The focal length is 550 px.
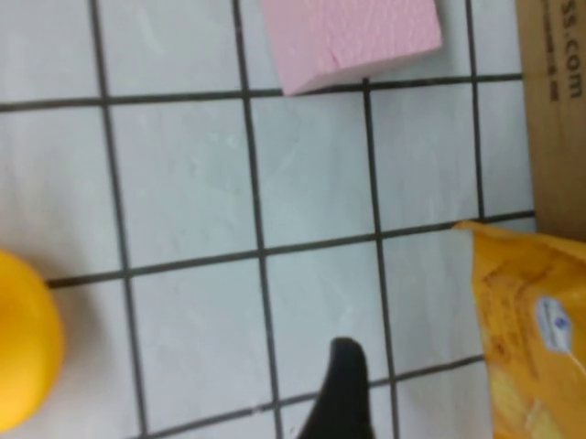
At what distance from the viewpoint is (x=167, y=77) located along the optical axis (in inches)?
8.74

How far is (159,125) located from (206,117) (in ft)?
0.063

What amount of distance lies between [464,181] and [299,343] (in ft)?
0.364

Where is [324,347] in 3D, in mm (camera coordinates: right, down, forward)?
(18, 56, 252)

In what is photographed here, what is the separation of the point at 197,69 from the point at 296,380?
14.2 cm

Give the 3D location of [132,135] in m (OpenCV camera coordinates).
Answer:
(-0.061, -0.036, 0.220)

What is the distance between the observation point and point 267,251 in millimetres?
240

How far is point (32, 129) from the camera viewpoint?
0.209m

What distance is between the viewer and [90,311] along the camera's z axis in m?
0.220

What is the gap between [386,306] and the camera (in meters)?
0.260

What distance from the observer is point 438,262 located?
0.266 m

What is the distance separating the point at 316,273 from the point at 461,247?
2.97 inches

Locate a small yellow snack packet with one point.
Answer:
(536, 351)

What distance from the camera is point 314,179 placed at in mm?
243

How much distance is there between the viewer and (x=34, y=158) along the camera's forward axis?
211 mm
